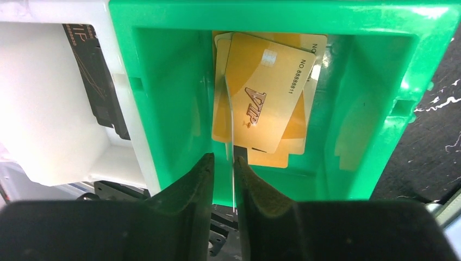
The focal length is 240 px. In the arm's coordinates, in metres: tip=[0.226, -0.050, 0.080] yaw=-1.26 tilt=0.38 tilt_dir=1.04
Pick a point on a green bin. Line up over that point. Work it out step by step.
Green bin: at (163, 109)
Where the gripper would land: (237, 124)
Offset right in the image ≈ -0.030 m
Offset up in the image ≈ 0.038 m
Image right, in the arm's axes = (cos(yaw), sin(yaw)) = (cos(-1.26), sin(-1.26)) = (0.306, -0.952)
Image up, in the arm's axes = (-sin(yaw), cos(yaw)) = (0.952, 0.306)
Move = offset right × image right + offset up × image up = -0.030 × (0.306, -0.952) + 0.038 × (0.952, 0.306) = (0.027, 0.040) m
Goal = tip + move = (0.226, -0.050) + (0.027, 0.040) = (0.253, -0.010) m
Distance to move = √(0.027² + 0.040²) = 0.048 m
Lined up already (within 0.02 m)? 0.048 ≥ 0.02, so no
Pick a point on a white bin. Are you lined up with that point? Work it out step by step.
White bin: at (54, 109)
Where the gripper would land: (237, 124)
Offset right in the image ≈ -0.150 m
Offset up in the image ≈ 0.007 m
Image right, in the arm's axes = (cos(yaw), sin(yaw)) = (cos(-1.26), sin(-1.26)) = (0.306, -0.952)
Image up, in the arm's axes = (-sin(yaw), cos(yaw)) = (0.952, 0.306)
Move = offset right × image right + offset up × image up = -0.150 × (0.306, -0.952) + 0.007 × (0.952, 0.306) = (-0.039, 0.145) m
Goal = tip + move = (0.226, -0.050) + (-0.039, 0.145) = (0.187, 0.095) m
Distance to move = √((-0.039)² + 0.145²) = 0.150 m
Lined up (within 0.02 m)? 0.150 ≥ 0.02, so no
